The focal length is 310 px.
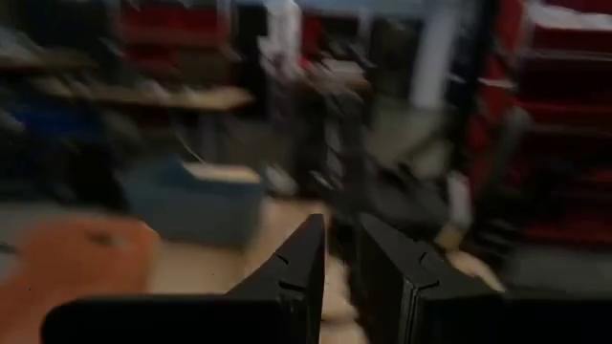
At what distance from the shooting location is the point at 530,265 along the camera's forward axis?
6.117 feet

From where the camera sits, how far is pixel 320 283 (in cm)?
8.2

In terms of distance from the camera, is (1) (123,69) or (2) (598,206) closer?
(2) (598,206)

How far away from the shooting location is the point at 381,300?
7.9 cm

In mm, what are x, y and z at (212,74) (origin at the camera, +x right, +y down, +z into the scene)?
(-999, -1059, 3238)

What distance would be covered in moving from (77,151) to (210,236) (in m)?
2.174

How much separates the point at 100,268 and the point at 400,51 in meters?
4.123

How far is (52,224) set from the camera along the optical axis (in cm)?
43.4

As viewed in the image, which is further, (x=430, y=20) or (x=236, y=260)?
(x=430, y=20)

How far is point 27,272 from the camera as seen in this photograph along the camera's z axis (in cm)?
41.6

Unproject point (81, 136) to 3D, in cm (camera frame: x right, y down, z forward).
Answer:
(-166.8, -28.5, 225.8)

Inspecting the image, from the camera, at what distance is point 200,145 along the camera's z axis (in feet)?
10.245

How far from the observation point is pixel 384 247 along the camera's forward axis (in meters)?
0.076

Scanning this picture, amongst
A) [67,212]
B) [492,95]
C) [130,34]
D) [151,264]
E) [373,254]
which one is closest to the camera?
[373,254]

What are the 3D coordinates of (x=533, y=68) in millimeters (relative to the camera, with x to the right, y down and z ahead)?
(1046, -495, 1420)

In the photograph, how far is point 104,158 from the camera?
2.214m

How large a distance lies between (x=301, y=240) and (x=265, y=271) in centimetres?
1.9

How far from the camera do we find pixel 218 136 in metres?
3.298

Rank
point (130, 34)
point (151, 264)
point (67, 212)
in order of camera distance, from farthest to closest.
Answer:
1. point (130, 34)
2. point (67, 212)
3. point (151, 264)

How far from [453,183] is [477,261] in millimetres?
204

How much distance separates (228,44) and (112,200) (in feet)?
6.310

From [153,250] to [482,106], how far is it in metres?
1.743

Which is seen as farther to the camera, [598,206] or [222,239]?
[598,206]
